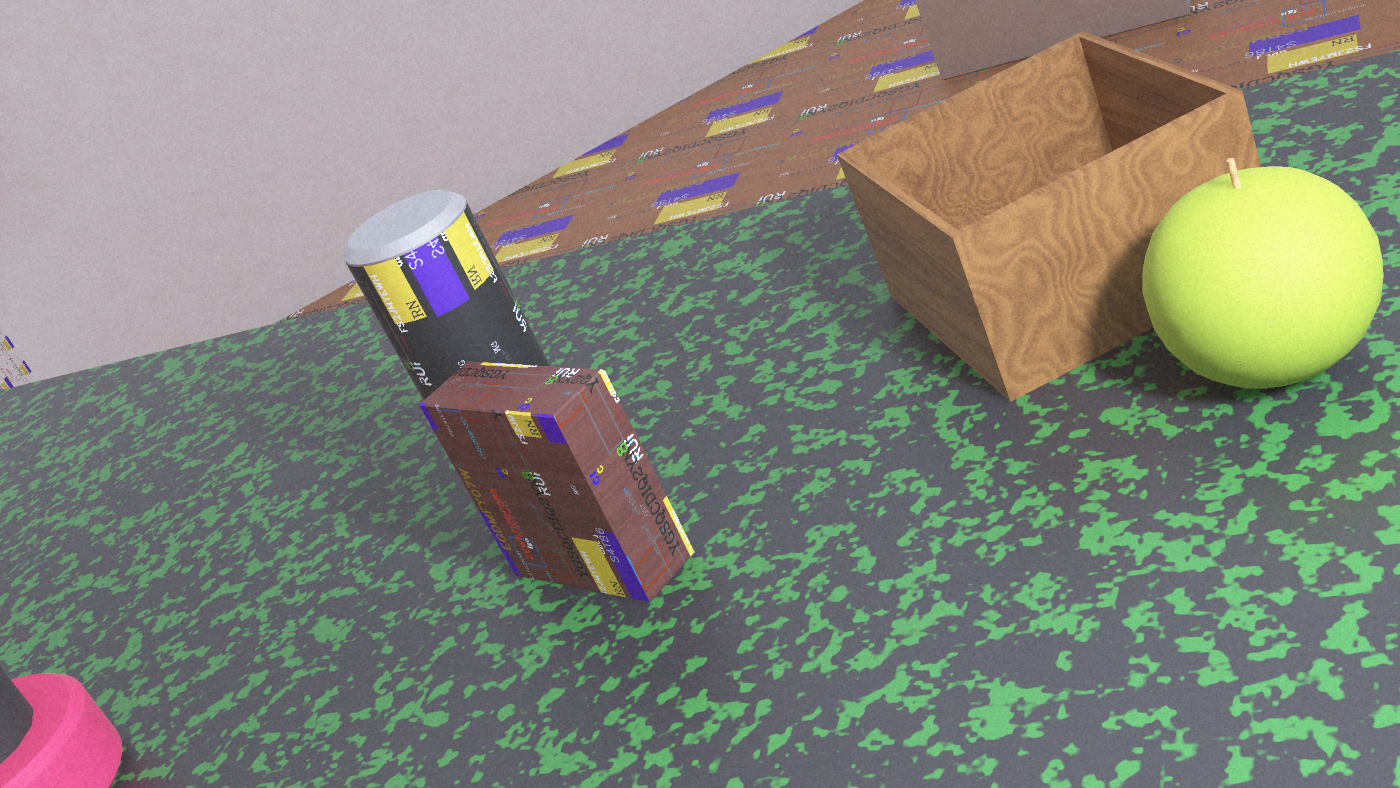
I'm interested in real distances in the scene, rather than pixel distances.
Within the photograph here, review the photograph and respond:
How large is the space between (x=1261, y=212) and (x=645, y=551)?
240mm

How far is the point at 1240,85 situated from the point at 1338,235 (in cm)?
209.9

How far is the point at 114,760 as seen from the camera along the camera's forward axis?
0.624 metres

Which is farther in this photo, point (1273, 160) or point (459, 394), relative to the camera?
point (1273, 160)

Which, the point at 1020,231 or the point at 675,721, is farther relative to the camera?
the point at 1020,231

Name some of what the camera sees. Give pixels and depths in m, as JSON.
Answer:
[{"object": "box", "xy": [559, 476], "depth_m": 0.568}]

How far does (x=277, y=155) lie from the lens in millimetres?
3163

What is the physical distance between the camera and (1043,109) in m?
0.691

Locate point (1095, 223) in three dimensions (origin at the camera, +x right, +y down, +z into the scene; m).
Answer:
(0.144, -0.062, 0.584)

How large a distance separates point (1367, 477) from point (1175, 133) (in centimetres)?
15.1

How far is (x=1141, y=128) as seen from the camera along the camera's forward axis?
26.28 inches

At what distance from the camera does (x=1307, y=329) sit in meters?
0.509

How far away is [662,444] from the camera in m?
0.680

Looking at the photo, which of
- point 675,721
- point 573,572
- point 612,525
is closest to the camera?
point 675,721

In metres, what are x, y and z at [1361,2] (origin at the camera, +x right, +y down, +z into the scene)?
(1.051, -0.622, 2.545)

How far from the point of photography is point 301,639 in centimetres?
66.1

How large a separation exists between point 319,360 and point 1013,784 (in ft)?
1.886

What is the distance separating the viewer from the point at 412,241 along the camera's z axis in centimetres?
60.9
